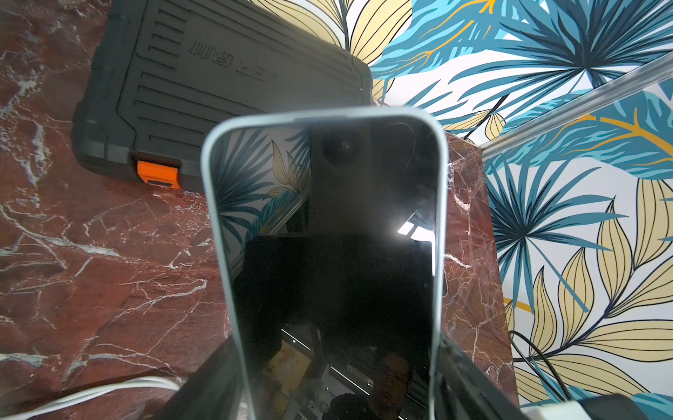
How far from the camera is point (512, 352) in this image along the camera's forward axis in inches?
24.87

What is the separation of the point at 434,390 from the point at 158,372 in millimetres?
323

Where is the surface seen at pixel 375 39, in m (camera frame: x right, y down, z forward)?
(0.075, -0.299, 0.443)

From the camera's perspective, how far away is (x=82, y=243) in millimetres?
262

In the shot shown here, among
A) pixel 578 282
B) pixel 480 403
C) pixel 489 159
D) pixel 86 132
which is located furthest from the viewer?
pixel 489 159

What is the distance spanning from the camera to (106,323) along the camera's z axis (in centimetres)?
25.7

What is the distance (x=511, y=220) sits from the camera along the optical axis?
69.4 centimetres

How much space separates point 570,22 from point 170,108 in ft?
2.147

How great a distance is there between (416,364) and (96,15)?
516mm

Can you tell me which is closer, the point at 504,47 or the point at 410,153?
the point at 410,153

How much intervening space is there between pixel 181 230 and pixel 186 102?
15.1 cm

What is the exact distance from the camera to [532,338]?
2.000 feet

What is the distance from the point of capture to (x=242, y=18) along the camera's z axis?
337mm

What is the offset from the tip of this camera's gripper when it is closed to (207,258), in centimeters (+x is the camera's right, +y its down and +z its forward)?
(-17.3, 1.3, 22.1)

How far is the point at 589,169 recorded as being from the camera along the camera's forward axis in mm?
560

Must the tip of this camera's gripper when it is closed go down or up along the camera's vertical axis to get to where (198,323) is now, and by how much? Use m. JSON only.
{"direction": "down", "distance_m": 0.085}

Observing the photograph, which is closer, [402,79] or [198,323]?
[198,323]

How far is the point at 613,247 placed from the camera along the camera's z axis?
0.507 m

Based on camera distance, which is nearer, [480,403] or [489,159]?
[480,403]

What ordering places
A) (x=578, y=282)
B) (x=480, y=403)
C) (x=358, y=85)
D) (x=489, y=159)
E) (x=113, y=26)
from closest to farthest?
(x=480, y=403) → (x=113, y=26) → (x=358, y=85) → (x=578, y=282) → (x=489, y=159)

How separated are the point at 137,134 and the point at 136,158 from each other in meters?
0.023

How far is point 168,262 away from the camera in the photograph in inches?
11.63

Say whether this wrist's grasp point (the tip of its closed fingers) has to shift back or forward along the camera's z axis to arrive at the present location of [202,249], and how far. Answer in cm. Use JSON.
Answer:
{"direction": "forward", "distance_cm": 22.1}

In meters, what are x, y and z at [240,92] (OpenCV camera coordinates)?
(-0.125, -0.144, 0.311)

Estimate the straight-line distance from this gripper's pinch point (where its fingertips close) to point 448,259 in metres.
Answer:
0.528

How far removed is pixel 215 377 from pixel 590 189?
0.802 meters

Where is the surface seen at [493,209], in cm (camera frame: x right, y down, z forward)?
(49.6, 0.3, 74.2)
